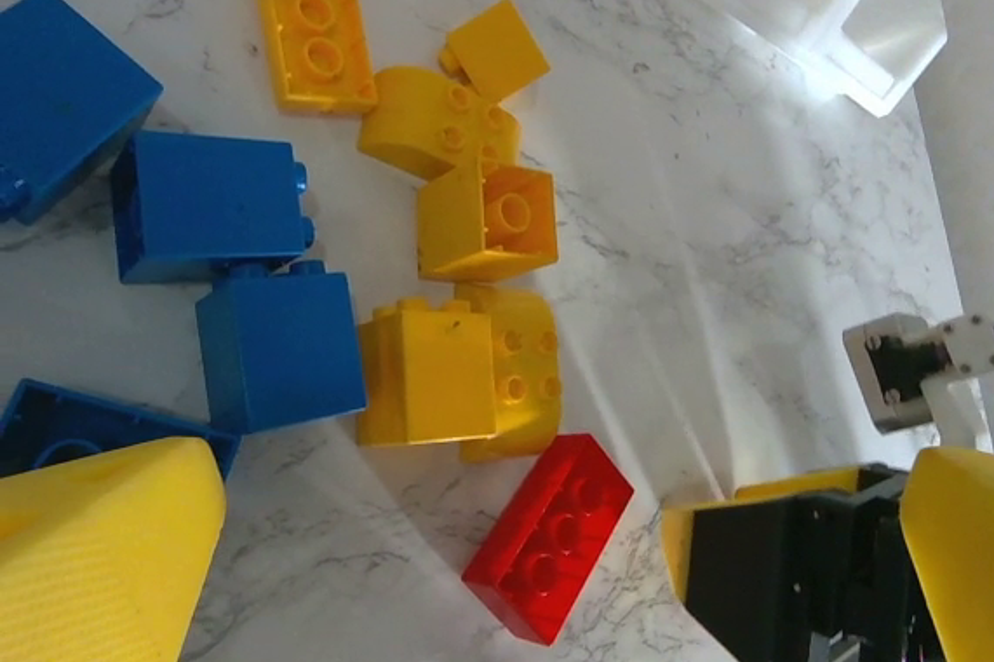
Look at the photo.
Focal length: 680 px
Should a planner that only sees the left half of the picture be able to grasp the yellow lego at column 319, row 60?
=> yes
Would the yellow lego at column 319, row 60 have to move leftward in the picture to reach its centre?
=> no
